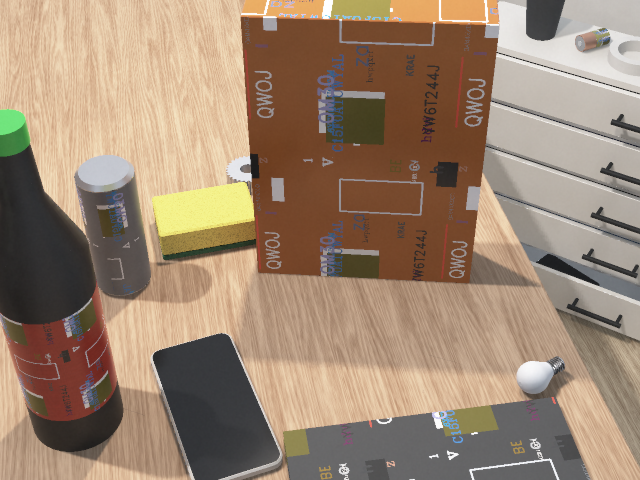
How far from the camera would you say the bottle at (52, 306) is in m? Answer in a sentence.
I'd say 0.731 meters.
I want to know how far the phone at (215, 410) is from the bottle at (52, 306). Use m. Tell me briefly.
approx 0.190 meters
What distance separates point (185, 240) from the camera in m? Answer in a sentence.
That's 1.002 meters.
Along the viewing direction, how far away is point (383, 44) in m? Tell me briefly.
About 0.819 meters.
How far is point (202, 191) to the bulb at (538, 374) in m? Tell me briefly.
Somewhere around 0.390 meters.
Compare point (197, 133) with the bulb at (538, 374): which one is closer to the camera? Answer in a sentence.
It looks like the bulb at (538, 374) is nearer.
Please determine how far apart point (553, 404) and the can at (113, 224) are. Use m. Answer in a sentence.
My estimate is 0.414 meters.
